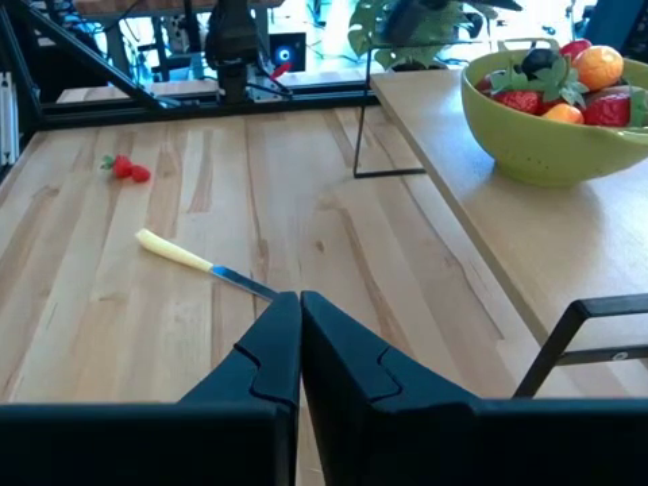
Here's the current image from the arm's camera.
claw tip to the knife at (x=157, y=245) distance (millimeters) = 426
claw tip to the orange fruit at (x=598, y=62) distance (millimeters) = 311
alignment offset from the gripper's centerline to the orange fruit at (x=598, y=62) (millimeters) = right by 212 / up by 66
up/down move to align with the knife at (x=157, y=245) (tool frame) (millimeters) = down by 128
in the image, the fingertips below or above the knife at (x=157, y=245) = below
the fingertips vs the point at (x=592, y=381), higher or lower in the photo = higher
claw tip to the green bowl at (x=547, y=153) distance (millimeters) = 263
